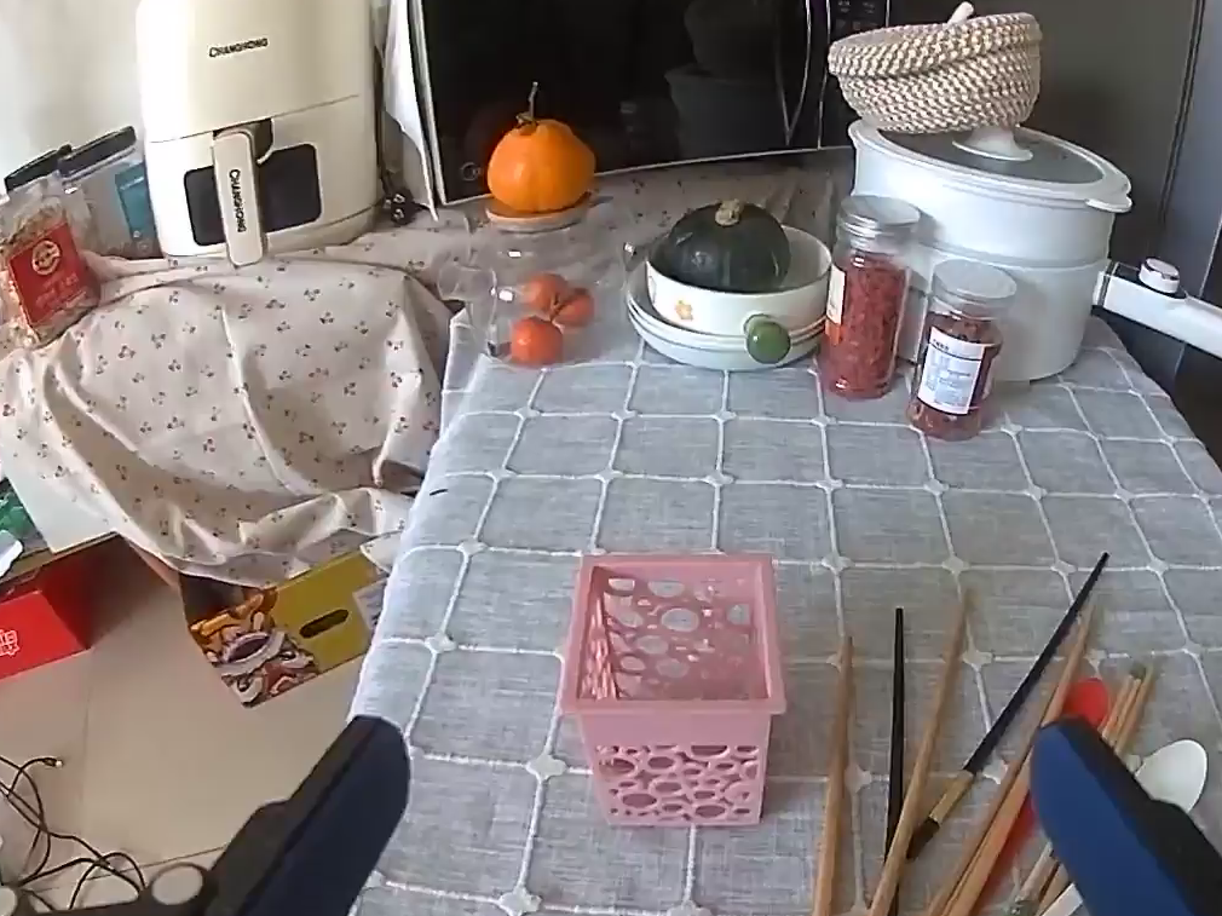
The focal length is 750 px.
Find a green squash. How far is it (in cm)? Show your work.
Position in the image: (725, 247)
Edge pixels: (668, 234), (789, 257)
Size in pixels = √((789 - 668)² + (257 - 234)²) = 123 px
True size ≈ 9.7 cm
Depth = focal length × true size / size in pixels = 750 × 9.7 / 123 = 59.1 cm
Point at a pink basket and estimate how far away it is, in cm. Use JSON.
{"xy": [672, 662], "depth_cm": 33.1}
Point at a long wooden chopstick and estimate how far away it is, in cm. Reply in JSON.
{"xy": [846, 657], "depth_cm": 37.4}
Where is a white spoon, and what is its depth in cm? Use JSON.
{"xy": [1175, 771], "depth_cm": 30.2}
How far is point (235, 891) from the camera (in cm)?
6.2
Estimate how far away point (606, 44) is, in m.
0.535
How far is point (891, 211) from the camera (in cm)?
47.8
